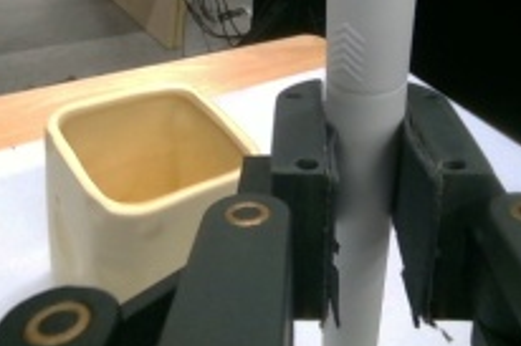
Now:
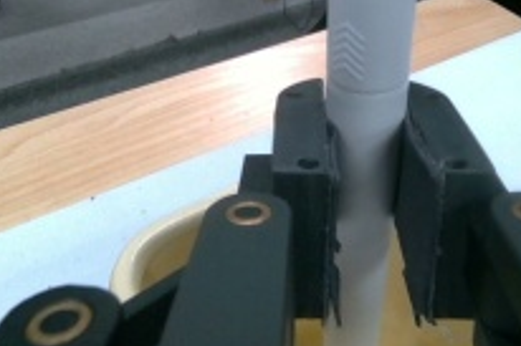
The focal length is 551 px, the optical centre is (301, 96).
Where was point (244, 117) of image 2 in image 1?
hidden
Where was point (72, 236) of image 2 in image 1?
out of view
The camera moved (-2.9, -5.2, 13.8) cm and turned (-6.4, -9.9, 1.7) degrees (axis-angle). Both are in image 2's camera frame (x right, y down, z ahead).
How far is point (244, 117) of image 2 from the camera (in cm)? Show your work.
Match in image 1: hidden, so can't triangulate
Estimated depth: about 36.0 cm
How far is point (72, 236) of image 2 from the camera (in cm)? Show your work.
Match in image 1: out of view, so can't triangulate
Estimated depth: about 25.4 cm
